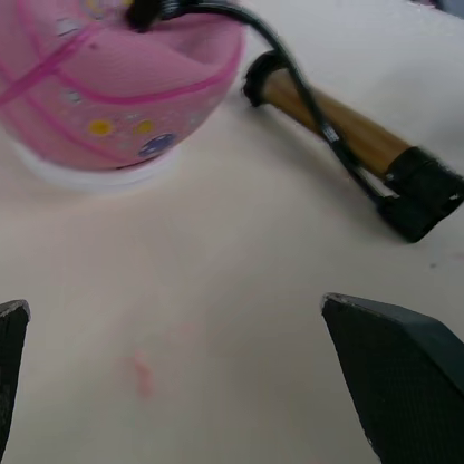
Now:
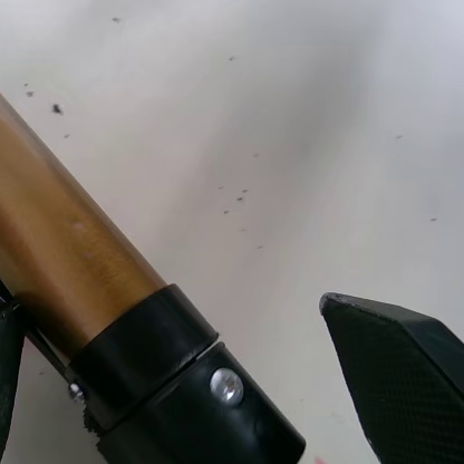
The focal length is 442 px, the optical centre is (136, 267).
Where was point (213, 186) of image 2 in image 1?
[424, 140]
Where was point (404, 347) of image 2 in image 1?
on the gripper
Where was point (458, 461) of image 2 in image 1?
on the gripper
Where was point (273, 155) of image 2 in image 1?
[452, 134]
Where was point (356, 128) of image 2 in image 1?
out of view
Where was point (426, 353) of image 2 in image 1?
on the gripper
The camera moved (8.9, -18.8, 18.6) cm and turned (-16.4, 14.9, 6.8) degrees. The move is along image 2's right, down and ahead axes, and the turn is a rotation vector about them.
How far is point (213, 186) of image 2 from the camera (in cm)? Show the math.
Same point in image 1: (424, 140)
Lens distortion: small
Without the rotation = (424, 140) rotated by (16.4, -14.9, -6.8) degrees = (284, -15)
Disparity in y = -15 − 186 = -201 px
Pixels from centre = -15 − 267 = -282 px
Depth = (focal length × move down − pixels from centre × move ahead) / disparity = (442 × (-18.8) − (-282) × 18.6) / (-201) = (-8309.6 − (-5245.2)) / (-201) = -3064.4 / (-201) = 15.2 cm
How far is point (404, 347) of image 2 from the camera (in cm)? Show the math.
Same point in image 1: it moves with the camera, so can't triangulate
Depth by eye ≈ 7.3 cm
